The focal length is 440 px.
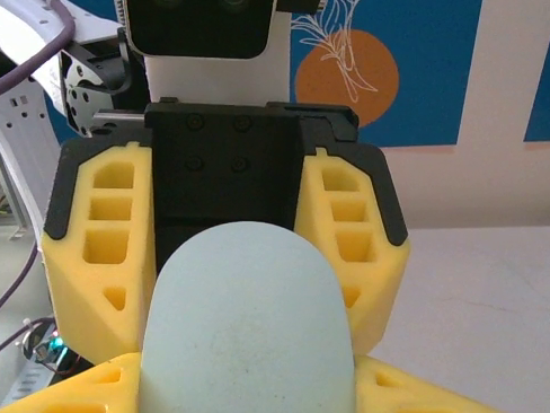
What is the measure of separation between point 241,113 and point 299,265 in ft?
0.24

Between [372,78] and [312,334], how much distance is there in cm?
68.3

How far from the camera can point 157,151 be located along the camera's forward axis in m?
0.15

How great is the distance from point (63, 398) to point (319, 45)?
68.4 cm

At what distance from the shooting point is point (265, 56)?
0.509 feet

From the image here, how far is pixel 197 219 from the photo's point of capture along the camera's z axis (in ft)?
0.53

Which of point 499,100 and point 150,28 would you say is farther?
point 499,100

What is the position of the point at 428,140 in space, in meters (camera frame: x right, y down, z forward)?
(0.255, -0.109, 0.760)

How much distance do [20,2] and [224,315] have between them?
33.3 cm

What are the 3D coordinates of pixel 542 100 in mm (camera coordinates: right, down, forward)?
(421, -166, 729)

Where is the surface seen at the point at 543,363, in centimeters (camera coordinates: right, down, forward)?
(30.8, 18.1, 52.1)

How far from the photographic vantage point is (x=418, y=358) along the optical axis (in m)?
0.53

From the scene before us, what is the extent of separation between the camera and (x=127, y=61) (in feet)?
0.84

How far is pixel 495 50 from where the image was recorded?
0.69m

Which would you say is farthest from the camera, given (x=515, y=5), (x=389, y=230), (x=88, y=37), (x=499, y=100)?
(x=499, y=100)

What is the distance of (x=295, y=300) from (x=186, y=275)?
0.02 meters

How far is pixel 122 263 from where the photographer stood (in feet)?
0.33

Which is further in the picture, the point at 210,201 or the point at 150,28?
the point at 210,201

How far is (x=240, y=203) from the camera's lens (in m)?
0.16

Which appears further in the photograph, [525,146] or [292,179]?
[525,146]

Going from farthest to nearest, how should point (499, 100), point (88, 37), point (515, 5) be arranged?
1. point (499, 100)
2. point (515, 5)
3. point (88, 37)

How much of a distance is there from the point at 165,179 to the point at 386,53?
61.8 cm

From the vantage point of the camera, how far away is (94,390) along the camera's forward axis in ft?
0.24
